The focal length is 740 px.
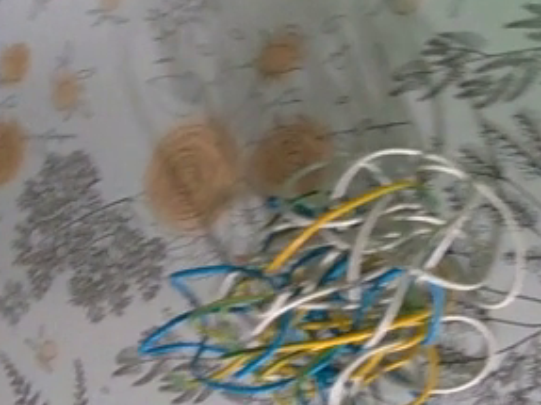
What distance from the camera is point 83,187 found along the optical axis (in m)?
0.300

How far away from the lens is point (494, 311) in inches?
7.99

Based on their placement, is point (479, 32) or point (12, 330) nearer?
point (479, 32)

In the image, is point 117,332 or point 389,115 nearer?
point 389,115

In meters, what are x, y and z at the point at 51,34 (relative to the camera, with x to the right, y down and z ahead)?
(-0.092, -0.071, 0.324)

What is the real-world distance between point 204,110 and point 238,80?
0.057ft

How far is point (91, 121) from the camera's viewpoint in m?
0.303

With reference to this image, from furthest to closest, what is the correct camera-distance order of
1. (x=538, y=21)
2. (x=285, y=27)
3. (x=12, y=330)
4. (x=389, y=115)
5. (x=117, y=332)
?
1. (x=12, y=330)
2. (x=117, y=332)
3. (x=285, y=27)
4. (x=389, y=115)
5. (x=538, y=21)

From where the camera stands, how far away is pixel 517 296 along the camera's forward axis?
200 mm

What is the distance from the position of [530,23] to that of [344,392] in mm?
122

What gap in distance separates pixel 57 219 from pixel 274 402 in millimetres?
122

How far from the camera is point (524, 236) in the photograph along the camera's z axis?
201mm

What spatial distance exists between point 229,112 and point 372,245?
3.62 inches

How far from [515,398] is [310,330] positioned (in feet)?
0.195

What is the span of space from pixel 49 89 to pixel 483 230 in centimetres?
19.7

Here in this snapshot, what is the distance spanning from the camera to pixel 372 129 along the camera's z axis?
0.232 m

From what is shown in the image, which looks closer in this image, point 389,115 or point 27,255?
point 389,115

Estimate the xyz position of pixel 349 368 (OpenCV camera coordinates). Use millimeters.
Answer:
(21, 43, 192)

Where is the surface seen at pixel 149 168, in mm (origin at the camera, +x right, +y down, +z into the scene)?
(-44, -13, 282)

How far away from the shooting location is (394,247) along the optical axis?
7.82 inches

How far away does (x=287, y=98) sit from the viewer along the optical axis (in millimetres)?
252

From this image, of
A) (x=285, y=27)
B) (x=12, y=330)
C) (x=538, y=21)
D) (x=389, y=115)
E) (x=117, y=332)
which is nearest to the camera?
(x=538, y=21)

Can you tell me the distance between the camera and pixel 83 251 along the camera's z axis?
0.295 metres
